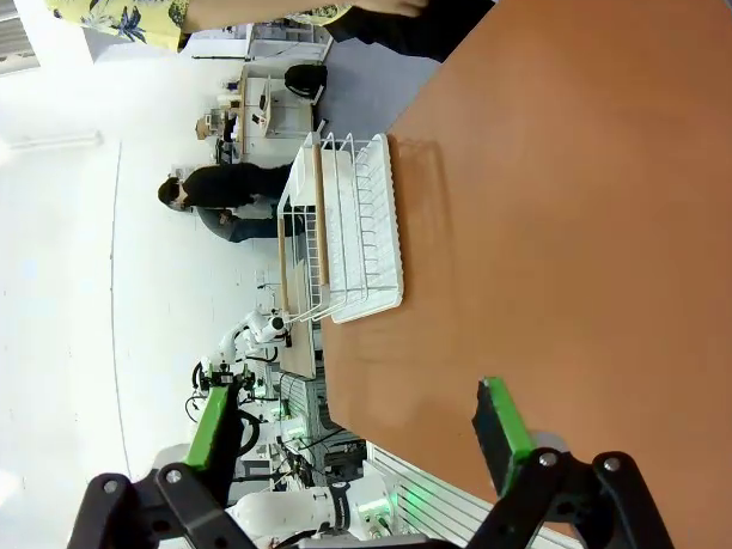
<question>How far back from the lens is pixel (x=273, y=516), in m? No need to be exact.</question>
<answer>0.87</answer>
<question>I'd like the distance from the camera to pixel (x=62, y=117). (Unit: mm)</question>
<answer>4160</answer>
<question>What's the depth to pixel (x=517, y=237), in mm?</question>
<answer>443</answer>
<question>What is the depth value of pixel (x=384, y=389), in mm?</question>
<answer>810</answer>
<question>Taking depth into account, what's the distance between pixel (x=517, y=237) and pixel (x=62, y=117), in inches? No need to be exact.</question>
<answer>224</answer>
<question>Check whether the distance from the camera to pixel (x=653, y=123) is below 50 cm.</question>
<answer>Yes.</answer>
